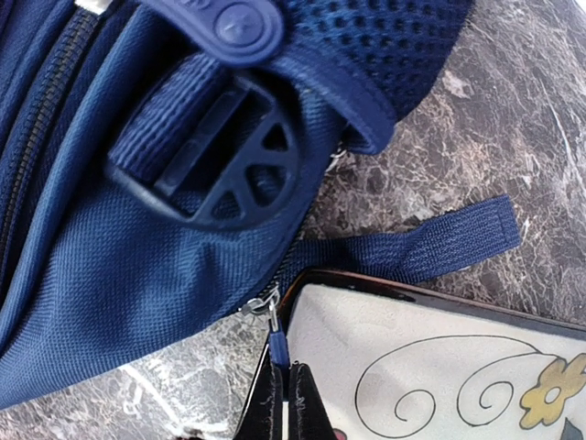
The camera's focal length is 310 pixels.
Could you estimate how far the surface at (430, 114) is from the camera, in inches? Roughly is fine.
about 5 in
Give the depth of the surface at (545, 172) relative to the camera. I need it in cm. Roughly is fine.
about 12 cm
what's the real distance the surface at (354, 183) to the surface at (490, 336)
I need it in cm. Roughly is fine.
about 8 cm
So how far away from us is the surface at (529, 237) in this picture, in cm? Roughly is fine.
about 12 cm
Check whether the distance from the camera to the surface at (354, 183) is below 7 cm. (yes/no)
no
